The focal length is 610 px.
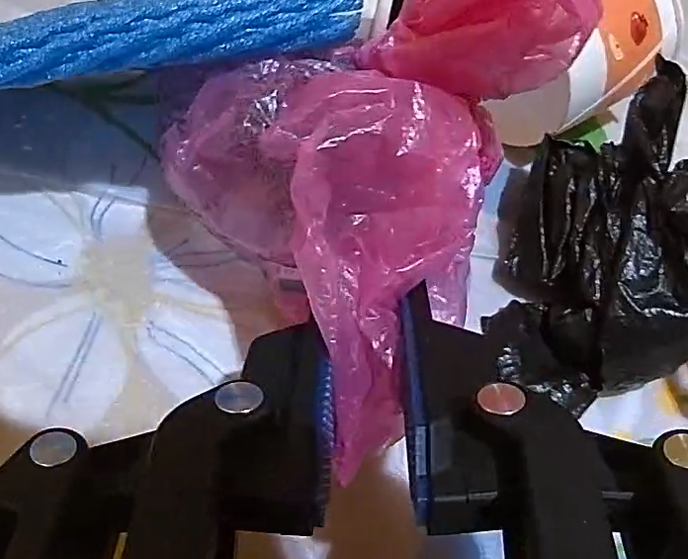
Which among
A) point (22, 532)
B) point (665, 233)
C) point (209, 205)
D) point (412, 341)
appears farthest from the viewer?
point (665, 233)

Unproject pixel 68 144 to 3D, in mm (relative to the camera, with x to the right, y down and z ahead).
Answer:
(-74, -33, 146)

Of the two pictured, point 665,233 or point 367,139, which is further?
point 665,233

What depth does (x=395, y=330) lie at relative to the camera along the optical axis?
105 millimetres

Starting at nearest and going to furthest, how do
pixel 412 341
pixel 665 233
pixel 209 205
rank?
1. pixel 412 341
2. pixel 209 205
3. pixel 665 233

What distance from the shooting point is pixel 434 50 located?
0.363ft

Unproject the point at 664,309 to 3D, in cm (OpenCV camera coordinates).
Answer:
(8.4, 1.2, 14.3)

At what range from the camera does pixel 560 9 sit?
3.85 inches

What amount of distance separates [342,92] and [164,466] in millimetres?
69

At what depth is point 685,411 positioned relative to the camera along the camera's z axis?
0.17 metres

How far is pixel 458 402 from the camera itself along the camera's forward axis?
86 millimetres

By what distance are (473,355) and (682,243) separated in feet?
0.28

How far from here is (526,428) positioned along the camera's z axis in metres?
0.08

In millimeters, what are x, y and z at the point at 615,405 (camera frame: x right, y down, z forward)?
(78, 40, 162)

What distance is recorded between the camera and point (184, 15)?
98mm

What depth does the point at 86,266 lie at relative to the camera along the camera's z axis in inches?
5.23

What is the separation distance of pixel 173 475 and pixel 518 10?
9.7cm

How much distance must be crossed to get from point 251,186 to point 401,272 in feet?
0.11

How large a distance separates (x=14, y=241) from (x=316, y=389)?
8.6 centimetres

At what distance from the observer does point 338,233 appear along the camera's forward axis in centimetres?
10.3

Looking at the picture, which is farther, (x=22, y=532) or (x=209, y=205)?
(x=209, y=205)

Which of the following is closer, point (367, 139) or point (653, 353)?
point (367, 139)

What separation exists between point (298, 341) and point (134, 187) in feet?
0.24
